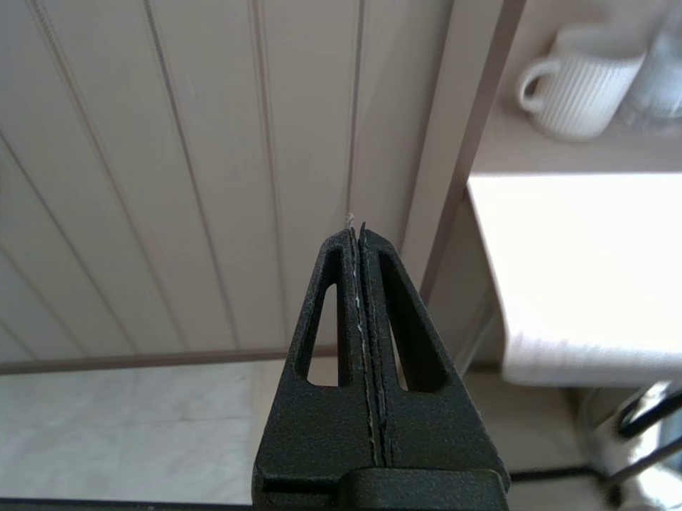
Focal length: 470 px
1. teleop here, will the ribbed white mug fit between the pads at 0.05 m open?
No
2. depth from camera for the ribbed white mug
Use a full sentence.
The depth at the ribbed white mug is 0.489 m.
